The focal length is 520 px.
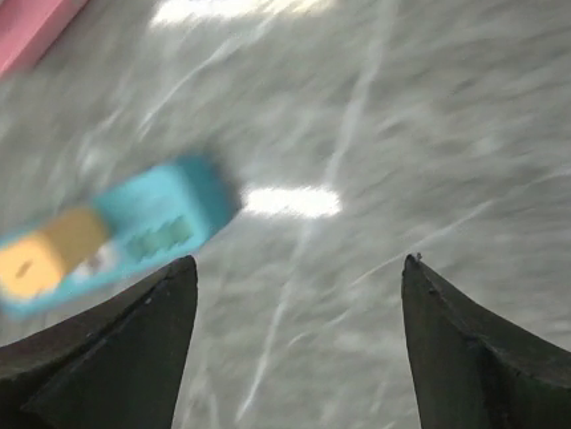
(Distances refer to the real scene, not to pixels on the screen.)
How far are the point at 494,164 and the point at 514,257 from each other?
2.07 inches

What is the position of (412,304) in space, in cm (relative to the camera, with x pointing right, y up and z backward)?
(3.2, -2.3, -13.0)

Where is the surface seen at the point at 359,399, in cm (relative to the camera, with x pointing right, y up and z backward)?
(4.7, -11.7, -32.9)

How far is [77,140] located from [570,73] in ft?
0.900

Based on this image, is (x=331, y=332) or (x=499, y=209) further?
(x=331, y=332)

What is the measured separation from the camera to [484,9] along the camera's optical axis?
238mm

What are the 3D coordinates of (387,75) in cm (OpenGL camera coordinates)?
(5.1, 7.0, -26.0)

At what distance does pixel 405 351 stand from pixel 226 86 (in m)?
0.185

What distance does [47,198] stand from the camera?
343mm

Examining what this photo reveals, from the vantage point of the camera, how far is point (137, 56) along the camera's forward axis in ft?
0.963

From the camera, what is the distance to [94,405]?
0.280ft

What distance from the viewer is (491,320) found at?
96 mm

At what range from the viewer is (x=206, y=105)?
0.958 feet

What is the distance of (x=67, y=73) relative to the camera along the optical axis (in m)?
0.309

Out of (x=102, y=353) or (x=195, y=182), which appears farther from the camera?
(x=195, y=182)

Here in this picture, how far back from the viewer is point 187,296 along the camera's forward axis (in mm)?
140

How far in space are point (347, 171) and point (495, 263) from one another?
0.310 ft

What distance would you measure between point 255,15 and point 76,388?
0.752ft

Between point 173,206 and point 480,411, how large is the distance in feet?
0.748

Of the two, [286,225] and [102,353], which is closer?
[102,353]

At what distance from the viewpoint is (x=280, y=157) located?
29.0cm

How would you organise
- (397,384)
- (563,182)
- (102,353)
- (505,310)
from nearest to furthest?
(102,353)
(563,182)
(505,310)
(397,384)

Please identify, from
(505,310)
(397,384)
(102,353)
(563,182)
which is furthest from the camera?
(397,384)
